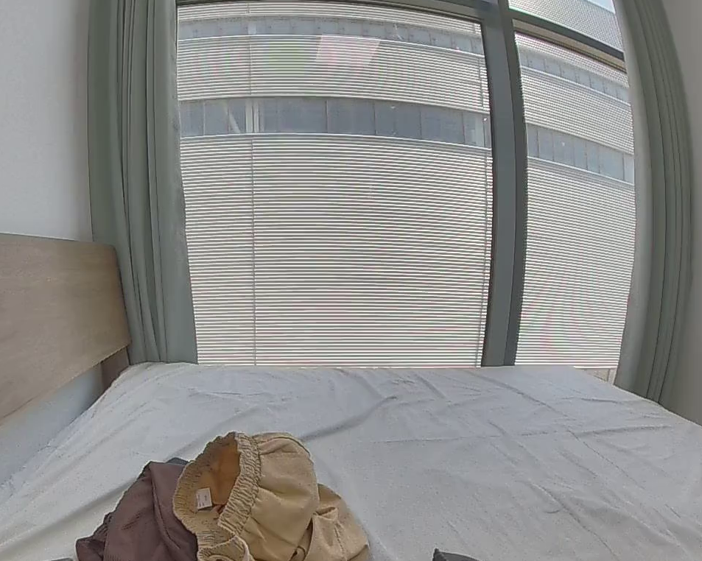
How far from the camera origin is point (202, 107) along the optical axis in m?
1.503

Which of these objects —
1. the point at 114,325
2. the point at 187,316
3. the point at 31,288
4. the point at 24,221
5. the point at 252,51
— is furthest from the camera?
the point at 252,51

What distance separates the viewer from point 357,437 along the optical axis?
0.839 meters

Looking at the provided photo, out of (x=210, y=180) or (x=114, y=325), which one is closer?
(x=114, y=325)

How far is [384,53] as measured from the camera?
168.7 cm

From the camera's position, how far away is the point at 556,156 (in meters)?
1.787

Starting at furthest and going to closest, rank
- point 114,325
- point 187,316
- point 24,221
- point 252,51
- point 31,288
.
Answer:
point 252,51 > point 187,316 > point 114,325 > point 24,221 > point 31,288

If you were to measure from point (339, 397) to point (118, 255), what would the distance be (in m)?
0.959

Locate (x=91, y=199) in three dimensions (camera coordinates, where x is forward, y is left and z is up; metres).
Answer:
(1.243, 0.946, 0.357)

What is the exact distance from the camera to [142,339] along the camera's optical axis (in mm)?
1300

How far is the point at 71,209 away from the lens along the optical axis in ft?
3.536

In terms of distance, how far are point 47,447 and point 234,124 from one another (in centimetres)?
138.8

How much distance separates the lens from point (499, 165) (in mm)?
1754

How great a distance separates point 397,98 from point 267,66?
566 millimetres

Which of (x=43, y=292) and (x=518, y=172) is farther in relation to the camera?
(x=518, y=172)

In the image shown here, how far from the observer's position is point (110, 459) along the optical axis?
0.599 metres

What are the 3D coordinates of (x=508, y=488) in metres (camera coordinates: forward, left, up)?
(0.661, -0.322, -0.374)

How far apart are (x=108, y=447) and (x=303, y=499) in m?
0.529

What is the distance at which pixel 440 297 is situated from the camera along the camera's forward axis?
68.52 inches

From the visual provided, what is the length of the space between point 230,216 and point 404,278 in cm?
76.6

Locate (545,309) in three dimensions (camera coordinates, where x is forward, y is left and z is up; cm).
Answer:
(176.8, -90.8, -10.2)

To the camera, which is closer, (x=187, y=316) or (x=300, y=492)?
(x=300, y=492)

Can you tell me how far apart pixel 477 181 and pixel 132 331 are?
5.288 ft
